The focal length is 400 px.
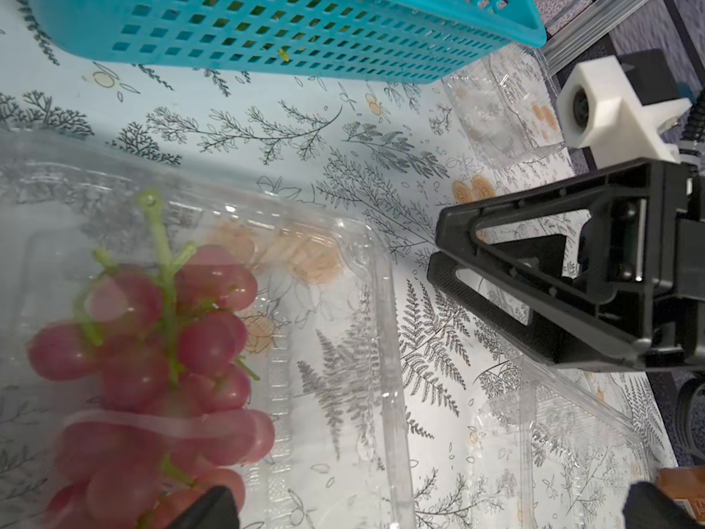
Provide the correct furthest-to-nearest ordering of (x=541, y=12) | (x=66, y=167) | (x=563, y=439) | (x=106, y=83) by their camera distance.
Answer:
(x=541, y=12)
(x=563, y=439)
(x=106, y=83)
(x=66, y=167)

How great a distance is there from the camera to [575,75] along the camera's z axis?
168 millimetres

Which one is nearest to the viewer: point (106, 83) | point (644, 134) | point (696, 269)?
point (696, 269)

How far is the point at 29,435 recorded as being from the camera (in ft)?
0.50

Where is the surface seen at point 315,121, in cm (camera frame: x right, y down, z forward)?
(-2.1, -8.8, 27.6)

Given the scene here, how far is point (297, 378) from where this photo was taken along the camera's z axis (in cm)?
20.8

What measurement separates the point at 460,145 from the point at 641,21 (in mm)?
452

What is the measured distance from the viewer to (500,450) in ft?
0.90

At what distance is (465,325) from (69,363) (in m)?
0.23

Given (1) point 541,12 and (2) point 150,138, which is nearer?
(2) point 150,138

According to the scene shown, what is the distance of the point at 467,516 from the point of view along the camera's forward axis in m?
0.24

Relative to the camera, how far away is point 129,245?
0.19 metres

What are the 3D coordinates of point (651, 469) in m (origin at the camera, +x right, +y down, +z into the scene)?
(0.345, 0.222, 0.405)

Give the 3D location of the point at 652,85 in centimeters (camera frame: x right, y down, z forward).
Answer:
(13.2, -7.4, 15.8)

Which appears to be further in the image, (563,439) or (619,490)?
(619,490)

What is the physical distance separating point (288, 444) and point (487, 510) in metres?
0.15

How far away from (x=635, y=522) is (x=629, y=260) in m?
0.09

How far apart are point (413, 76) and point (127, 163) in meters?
0.23

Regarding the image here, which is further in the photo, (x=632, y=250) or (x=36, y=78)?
(x=36, y=78)

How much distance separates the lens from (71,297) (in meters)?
0.17

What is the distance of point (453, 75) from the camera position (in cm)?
41.7

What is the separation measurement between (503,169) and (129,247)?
0.36 meters

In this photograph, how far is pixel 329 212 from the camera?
257 mm
